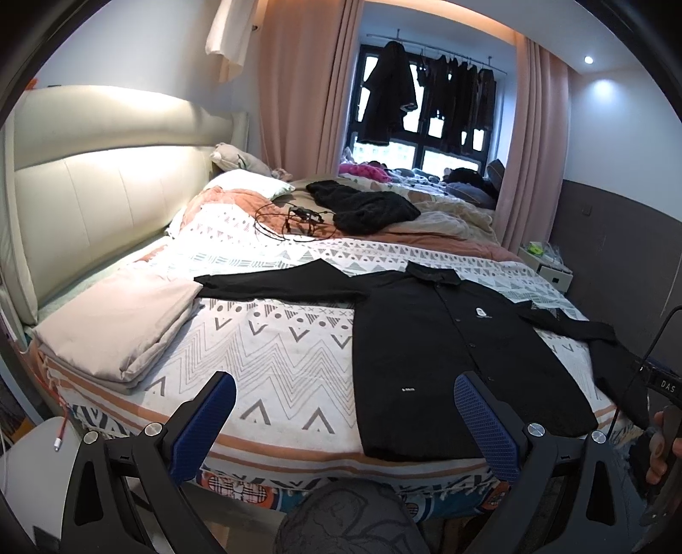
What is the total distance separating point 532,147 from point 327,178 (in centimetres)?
154.1

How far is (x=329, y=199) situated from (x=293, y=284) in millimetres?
799

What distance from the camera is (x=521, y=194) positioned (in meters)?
1.476

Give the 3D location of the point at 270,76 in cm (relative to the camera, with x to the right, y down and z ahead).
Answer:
(-48.9, -151.2, 127.6)

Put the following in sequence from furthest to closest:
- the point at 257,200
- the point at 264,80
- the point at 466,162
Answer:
1. the point at 466,162
2. the point at 264,80
3. the point at 257,200

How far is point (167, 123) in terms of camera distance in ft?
2.445

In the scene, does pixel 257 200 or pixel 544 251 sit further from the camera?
pixel 544 251

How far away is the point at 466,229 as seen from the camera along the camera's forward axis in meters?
1.273

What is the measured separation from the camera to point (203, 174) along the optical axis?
1099mm

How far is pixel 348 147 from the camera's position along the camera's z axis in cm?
237.1

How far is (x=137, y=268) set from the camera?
520mm

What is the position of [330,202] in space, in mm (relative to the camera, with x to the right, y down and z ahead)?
(-56, -465, 1242)

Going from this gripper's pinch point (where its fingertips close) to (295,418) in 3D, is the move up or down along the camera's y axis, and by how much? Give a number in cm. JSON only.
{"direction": "down", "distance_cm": 12.3}

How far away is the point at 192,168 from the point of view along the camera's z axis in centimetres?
99.5

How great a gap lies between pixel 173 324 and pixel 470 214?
5.130 ft

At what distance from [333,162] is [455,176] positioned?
116.0 centimetres

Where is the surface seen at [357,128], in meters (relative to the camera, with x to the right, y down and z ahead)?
(0.155, -1.677, 2.217)

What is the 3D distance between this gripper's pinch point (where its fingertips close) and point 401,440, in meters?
0.195

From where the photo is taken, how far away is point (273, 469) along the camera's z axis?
264 millimetres

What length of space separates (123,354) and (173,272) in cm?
41.6

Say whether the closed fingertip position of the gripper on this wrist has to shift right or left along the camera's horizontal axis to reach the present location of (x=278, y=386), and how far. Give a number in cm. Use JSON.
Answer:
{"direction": "left", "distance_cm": 9.0}

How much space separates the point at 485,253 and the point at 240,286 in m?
1.070

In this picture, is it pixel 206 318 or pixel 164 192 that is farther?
pixel 164 192

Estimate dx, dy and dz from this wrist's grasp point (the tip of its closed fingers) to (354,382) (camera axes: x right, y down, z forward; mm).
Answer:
(18, 82, 209)

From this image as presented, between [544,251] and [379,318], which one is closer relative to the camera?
[379,318]

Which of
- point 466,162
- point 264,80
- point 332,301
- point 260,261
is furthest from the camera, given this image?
point 466,162

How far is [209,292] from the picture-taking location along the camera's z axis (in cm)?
53.1
